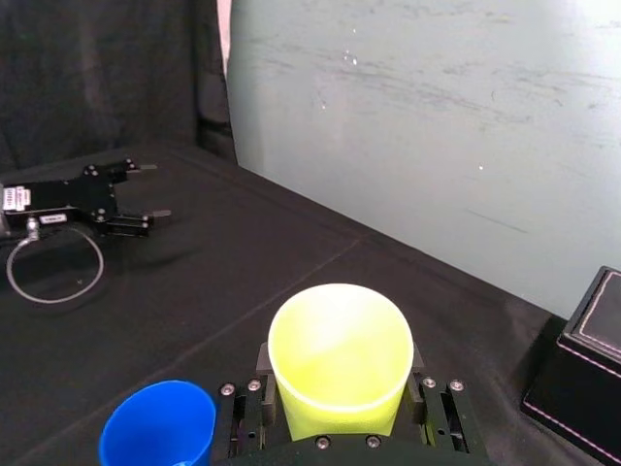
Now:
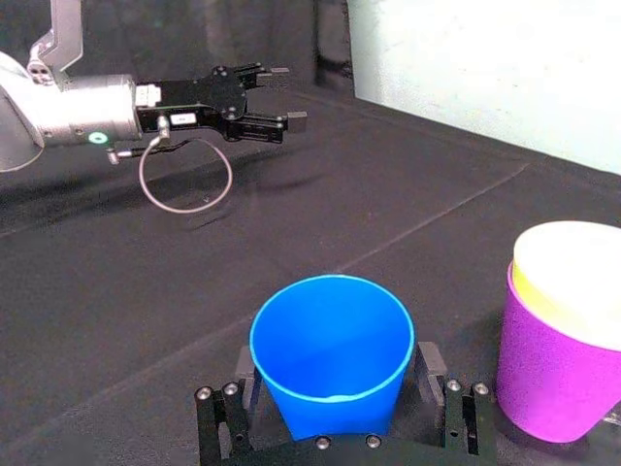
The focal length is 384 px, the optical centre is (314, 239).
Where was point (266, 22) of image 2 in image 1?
[146, 87]
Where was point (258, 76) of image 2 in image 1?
[128, 172]
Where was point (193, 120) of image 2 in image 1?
[64, 219]
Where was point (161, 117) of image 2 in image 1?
[30, 219]
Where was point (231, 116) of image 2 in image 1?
[100, 219]
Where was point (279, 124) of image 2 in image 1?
[145, 224]
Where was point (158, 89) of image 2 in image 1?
[27, 191]
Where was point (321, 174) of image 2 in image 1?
[191, 250]
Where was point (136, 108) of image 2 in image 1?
[4, 212]
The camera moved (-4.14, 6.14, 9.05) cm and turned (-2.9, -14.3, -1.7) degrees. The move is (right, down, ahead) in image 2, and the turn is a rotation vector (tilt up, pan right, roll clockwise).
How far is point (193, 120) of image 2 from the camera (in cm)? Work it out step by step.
Match in image 1: (64, 219)
Lens distortion: small
With the camera's turn undone = (64, 219) rotated by (2.9, 14.3, 1.7) degrees = (184, 198)
Disparity in y = 198 - 120 = 78 px
Pixels from centre = 198 - 239 = -41 px
Depth = (focal length × move down - pixels from centre × move ahead) / disparity = (384 × 6.14 - (-41) × 9.05) / 78 = (2357.76 - (-371.05)) / 78 = 2728.81 / 78 = 35.0 cm
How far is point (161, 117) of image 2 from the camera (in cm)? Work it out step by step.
Match in image 1: (30, 219)
Lens distortion: small
With the camera's turn undone = (30, 219) rotated by (2.9, 14.3, 1.7) degrees = (157, 197)
Disparity in y = 197 - 117 = 80 px
Pixels from centre = 197 - 239 = -42 px
Depth = (focal length × move down - pixels from centre × move ahead) / disparity = (384 × 6.14 - (-42) × 9.05) / 80 = (2357.76 - (-380.1)) / 80 = 2737.86 / 80 = 34.2 cm
